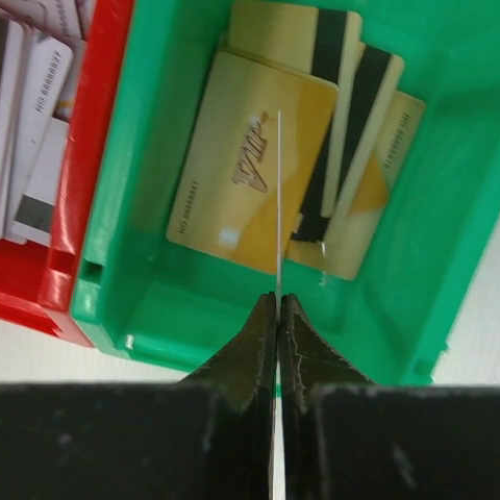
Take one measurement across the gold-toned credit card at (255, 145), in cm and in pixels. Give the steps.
Actual size: about 8.4 cm
Edges: (223, 258), (277, 70)
Size in pixels = sqrt((277 - 223)^2 + (258 - 70)^2) = 196 px
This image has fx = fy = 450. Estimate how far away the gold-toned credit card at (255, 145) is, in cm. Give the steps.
Depth = focal length * actual size / size in pixels = 450 * 8.4 / 196 = 19.3 cm
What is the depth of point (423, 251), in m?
0.165
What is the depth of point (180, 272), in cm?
21.3
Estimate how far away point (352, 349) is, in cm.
20.2
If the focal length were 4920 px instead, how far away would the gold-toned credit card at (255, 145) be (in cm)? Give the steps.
Depth = focal length * actual size / size in pixels = 4920 * 8.4 / 196 = 210.9 cm
